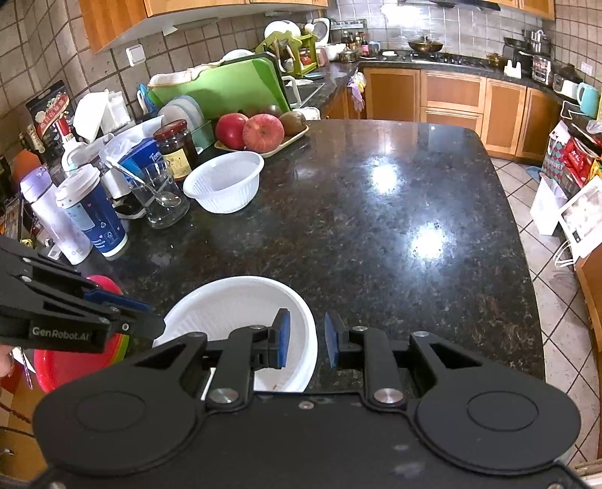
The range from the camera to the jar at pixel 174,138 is 42.7 cm.
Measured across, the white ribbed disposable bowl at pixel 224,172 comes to 10.7 cm.
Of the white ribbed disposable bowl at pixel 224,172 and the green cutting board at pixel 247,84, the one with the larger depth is the green cutting board.
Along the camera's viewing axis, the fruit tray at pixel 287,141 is 55.4 cm out.
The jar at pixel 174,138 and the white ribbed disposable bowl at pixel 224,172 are 11.4 cm apart.
